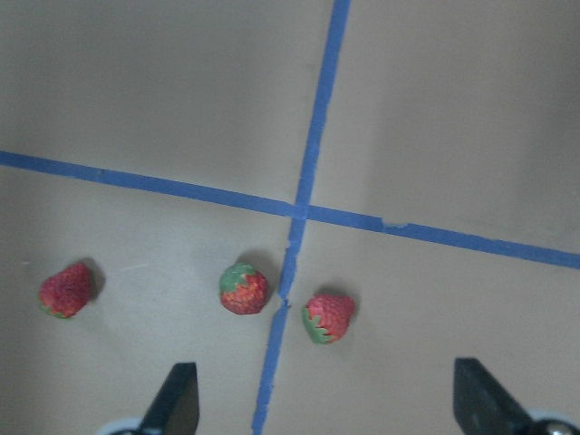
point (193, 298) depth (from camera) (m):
0.295
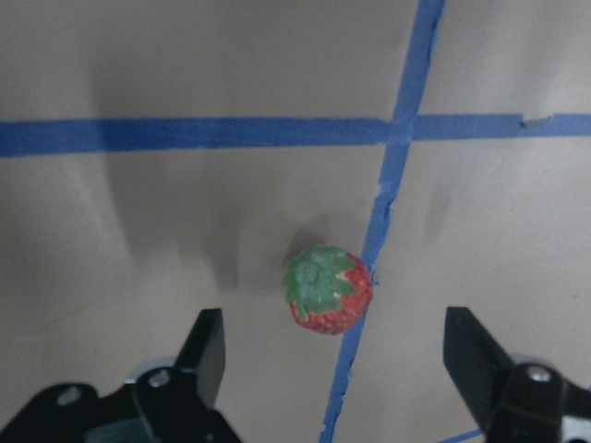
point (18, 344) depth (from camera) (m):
0.145
